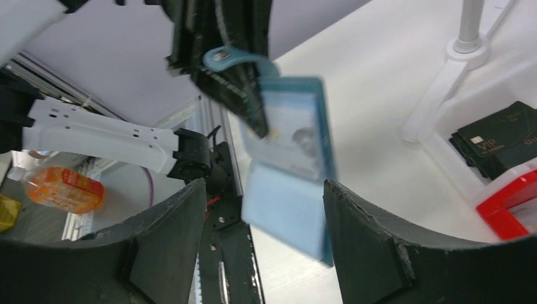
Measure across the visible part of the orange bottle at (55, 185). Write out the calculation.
Real size ≈ 10.1 cm
Endpoints: (50, 206), (61, 167)
Apparent size = √((61 - 50)² + (206 - 167)²) = 41 px
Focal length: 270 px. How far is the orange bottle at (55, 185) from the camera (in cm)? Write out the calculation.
Depth = focal length × real size / apparent size = 270 × 10.1 / 41 = 66.5 cm
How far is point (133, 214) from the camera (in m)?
0.669
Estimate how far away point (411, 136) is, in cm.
40.7
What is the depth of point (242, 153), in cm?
59.2
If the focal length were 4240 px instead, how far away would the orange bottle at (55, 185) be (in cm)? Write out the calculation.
Depth = focal length × real size / apparent size = 4240 × 10.1 / 41 = 1044.5 cm
